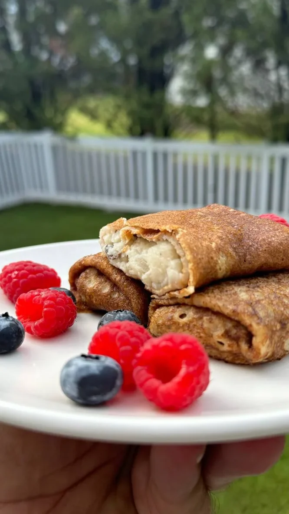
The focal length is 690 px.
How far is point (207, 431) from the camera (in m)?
0.17
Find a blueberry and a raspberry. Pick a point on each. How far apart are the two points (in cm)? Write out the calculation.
Blueberry: pixel (91, 379), depth ≈ 18.6 cm
Raspberry: pixel (172, 370), depth ≈ 19.3 cm
Gap across the image ≈ 2.2 cm
Depth gap = 19.3 - 18.6 = 0.7 cm
Distance = √(gap across the image² + depth gap²) = √(2.2² + 0.7²) = 2.3 cm
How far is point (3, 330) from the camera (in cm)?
21.7
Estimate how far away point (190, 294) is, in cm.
22.2
